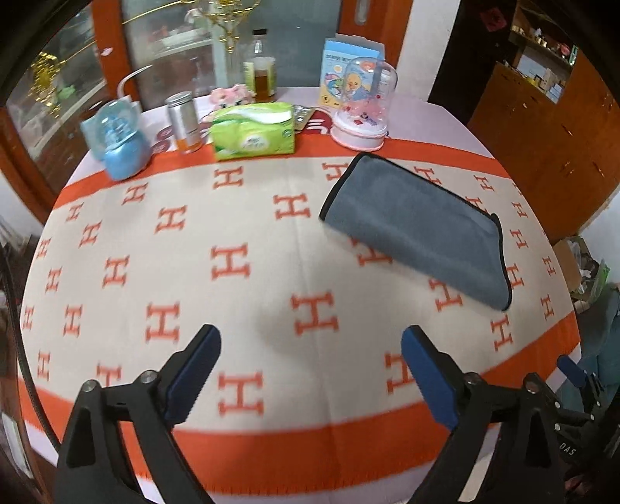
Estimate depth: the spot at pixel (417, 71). 52.1 centimeters.
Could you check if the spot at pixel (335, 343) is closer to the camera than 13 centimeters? No.
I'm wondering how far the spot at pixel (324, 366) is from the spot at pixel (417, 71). 85.1 centimeters.
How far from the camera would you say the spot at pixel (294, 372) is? 22.0 centimeters.
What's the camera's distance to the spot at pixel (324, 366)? 22.6 centimeters.
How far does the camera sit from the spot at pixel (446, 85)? 175.5 centimeters.
